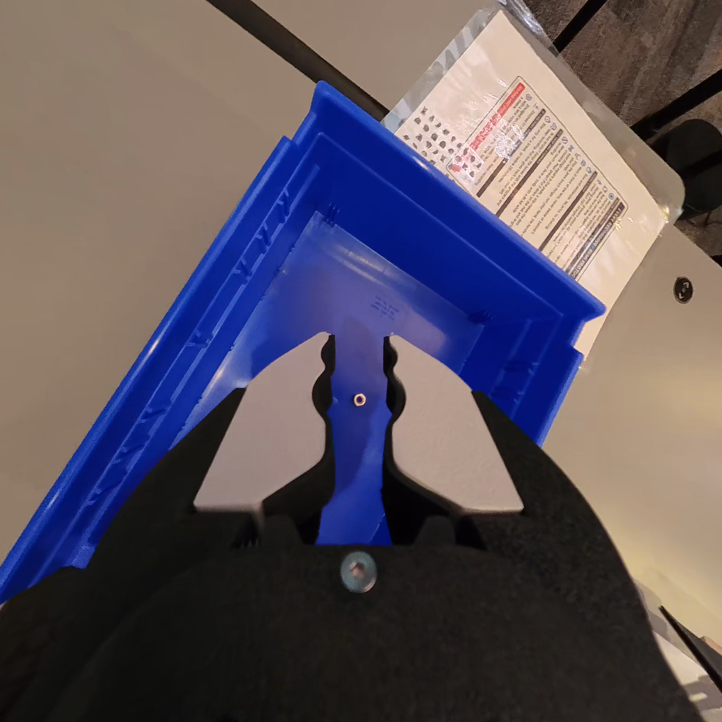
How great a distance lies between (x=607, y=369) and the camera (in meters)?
0.362

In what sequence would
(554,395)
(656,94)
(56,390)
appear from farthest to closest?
(656,94) > (56,390) > (554,395)

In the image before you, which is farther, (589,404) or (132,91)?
(589,404)

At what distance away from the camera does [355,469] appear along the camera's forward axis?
0.263 metres

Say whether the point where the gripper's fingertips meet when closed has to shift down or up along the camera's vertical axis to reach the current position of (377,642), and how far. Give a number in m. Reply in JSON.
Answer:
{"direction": "down", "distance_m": 0.048}

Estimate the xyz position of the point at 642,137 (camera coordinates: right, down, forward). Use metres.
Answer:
(0.470, -0.374, 0.506)

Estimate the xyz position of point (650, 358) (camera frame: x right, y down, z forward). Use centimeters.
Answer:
(36.4, -0.3, 38.1)

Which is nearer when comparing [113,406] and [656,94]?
[113,406]

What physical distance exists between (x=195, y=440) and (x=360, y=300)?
0.662 feet

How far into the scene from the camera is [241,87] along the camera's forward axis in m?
0.236

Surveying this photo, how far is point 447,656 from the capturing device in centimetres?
4.1

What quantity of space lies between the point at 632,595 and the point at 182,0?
39.6cm

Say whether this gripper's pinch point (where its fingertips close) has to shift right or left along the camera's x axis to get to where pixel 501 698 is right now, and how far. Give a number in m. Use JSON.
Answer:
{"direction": "right", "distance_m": 0.018}

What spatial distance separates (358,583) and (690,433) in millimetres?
561

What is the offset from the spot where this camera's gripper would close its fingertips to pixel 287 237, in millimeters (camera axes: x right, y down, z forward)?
(-52, -79, 73)

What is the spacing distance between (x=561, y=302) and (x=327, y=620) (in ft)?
0.746

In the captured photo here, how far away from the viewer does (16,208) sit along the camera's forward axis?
20.5 cm

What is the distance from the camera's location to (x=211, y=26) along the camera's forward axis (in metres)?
0.230

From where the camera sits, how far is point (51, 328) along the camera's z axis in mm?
211

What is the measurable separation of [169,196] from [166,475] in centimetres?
24.0

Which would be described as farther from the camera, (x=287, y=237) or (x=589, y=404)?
(x=589, y=404)

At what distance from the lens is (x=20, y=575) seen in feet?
0.438

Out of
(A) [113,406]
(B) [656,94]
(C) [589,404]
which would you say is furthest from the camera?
(B) [656,94]

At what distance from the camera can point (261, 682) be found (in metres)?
0.038

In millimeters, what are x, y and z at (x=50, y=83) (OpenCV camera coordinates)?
(-213, -190, 208)

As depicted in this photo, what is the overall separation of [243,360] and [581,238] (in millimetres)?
353

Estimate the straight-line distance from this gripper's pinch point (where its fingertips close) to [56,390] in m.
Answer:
0.226
